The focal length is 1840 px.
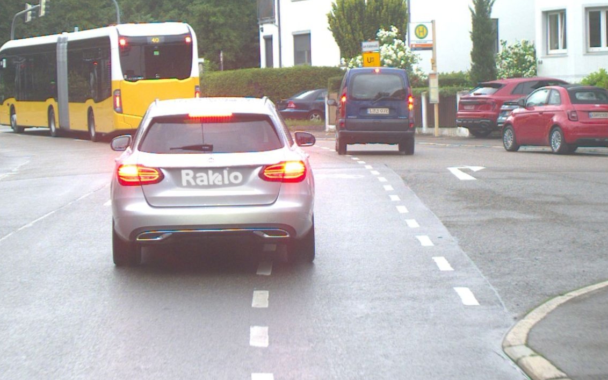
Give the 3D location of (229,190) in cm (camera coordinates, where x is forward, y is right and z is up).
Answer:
(1490, -60, -1)

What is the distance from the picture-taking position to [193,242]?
14.9 meters

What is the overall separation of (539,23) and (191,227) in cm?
5646

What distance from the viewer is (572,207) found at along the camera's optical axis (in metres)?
22.9

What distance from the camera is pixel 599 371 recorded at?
1064cm

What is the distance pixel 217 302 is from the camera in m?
14.2

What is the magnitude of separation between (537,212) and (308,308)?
8888 millimetres

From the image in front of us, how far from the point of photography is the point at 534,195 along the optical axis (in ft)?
82.5

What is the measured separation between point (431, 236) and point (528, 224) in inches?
64.7

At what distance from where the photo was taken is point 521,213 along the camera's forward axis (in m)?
22.3

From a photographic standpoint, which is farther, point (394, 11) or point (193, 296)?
point (394, 11)

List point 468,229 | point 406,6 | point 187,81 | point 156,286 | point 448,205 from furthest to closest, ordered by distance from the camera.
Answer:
point 406,6 > point 187,81 > point 448,205 > point 468,229 > point 156,286

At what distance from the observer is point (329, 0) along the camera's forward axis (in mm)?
75850

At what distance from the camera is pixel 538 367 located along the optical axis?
1084cm

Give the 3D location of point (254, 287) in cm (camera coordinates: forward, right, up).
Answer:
(1490, -40, -78)

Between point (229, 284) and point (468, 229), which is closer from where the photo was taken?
point (229, 284)

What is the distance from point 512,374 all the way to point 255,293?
14.2 ft

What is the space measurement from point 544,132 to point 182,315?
1137 inches

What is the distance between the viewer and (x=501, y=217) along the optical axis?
70.0 ft

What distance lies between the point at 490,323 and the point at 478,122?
3831 centimetres

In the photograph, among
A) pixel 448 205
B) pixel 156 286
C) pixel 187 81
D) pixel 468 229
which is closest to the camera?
pixel 156 286

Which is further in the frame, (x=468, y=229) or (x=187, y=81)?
(x=187, y=81)

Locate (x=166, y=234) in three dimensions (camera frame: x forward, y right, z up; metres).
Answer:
(14.84, -1.11, -0.36)
